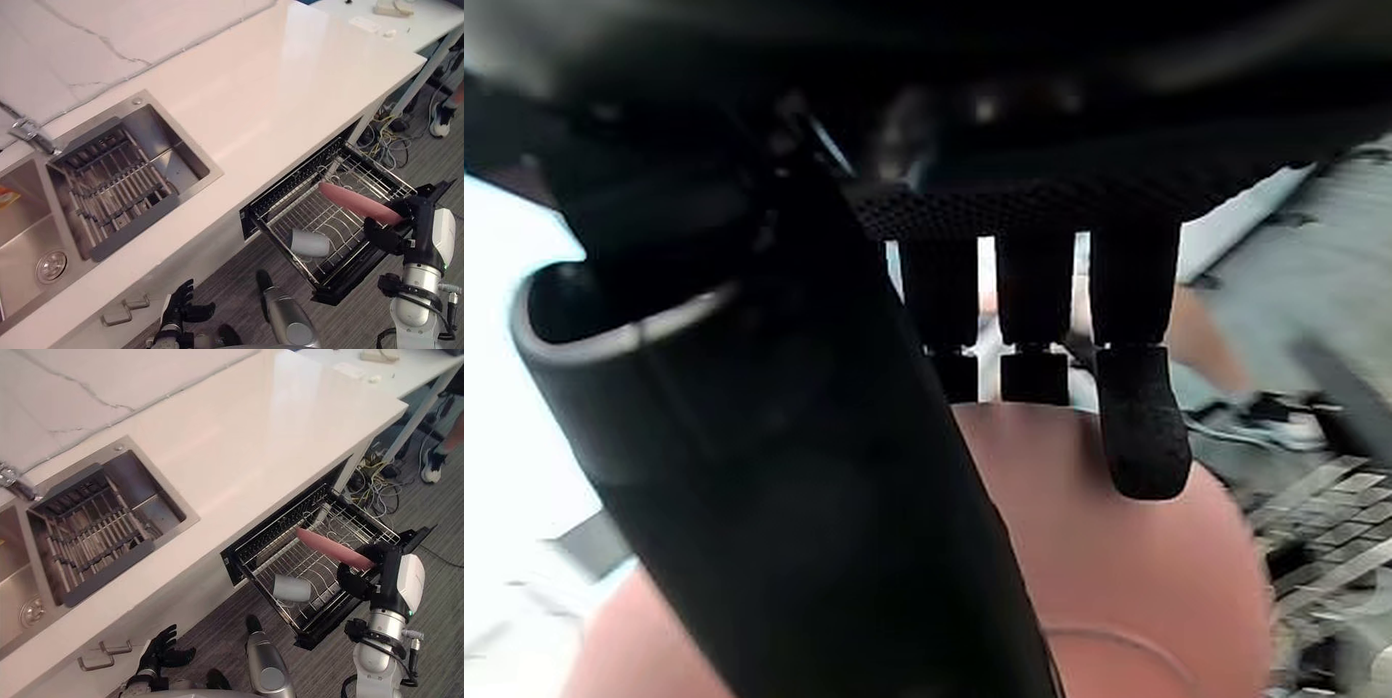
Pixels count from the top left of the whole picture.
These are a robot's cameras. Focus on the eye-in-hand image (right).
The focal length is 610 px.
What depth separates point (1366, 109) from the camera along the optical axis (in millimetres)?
53

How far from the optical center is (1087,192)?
81 millimetres

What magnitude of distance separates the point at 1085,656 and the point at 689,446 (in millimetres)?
112

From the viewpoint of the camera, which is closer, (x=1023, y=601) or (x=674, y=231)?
(x=674, y=231)

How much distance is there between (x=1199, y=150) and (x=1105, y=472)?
0.092 metres

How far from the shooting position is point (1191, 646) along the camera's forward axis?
0.138 meters

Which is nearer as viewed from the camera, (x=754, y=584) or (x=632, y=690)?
(x=754, y=584)

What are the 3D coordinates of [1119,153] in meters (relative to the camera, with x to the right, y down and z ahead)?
(0.018, -0.019, 0.059)

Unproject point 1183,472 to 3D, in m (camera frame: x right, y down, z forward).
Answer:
(0.052, 0.025, 0.121)

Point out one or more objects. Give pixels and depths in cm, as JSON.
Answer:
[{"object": "plate", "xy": [1142, 615], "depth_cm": 13.3}]

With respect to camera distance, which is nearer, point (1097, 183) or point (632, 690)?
point (1097, 183)

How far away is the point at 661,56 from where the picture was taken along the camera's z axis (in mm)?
48

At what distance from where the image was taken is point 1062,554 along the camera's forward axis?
12.9 centimetres

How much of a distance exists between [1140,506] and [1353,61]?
108 mm

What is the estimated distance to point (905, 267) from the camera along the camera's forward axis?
0.133 meters

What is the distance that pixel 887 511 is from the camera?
0.196ft

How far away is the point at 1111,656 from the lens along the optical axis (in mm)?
133
